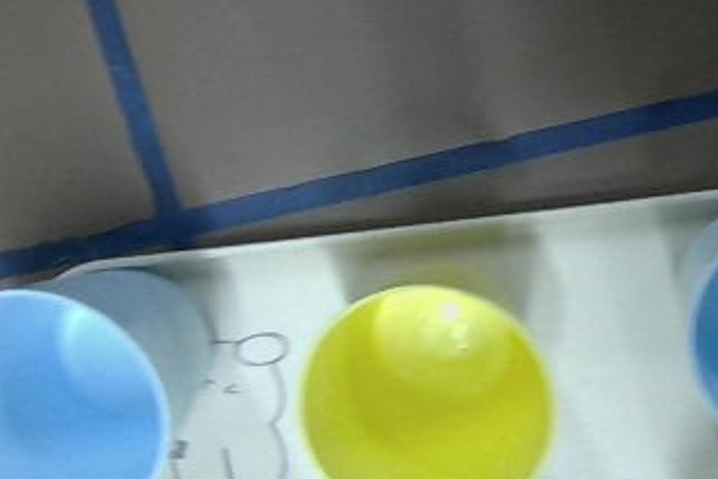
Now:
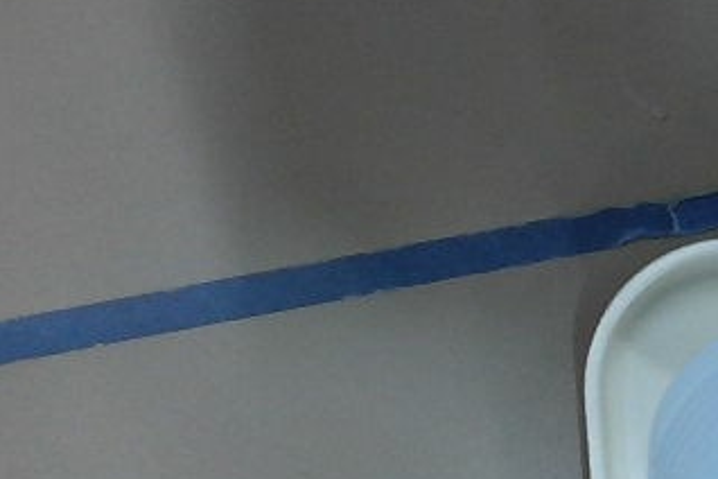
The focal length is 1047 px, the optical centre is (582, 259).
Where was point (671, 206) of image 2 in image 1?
[85, 239]
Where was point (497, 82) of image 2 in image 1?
out of view
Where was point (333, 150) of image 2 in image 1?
out of view
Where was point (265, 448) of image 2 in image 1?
out of view
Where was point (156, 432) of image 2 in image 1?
out of view
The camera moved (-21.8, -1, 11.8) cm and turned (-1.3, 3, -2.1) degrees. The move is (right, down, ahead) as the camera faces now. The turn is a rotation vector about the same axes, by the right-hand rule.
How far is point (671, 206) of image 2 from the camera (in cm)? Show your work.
Same point in image 1: (85, 239)
Lens distortion: small
With the camera's turn undone = (85, 239) rotated by (1.3, -3, 2.1) degrees = (17, 195)
Shift in x = 17 - 671 = -654 px
Pixels from centre = 17 - 582 = -565 px
Depth = (focal length * move right - pixels from centre * move ahead) / shift = (1047 * (-21.8) - (-565) * 11.8) / (-654) = (-22824.6 - (-6667)) / (-654) = -16157.6 / (-654) = 24.7 cm
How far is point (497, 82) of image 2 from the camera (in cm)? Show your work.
Same point in image 1: out of view, so can't triangulate
Depth by eye: about 23.5 cm
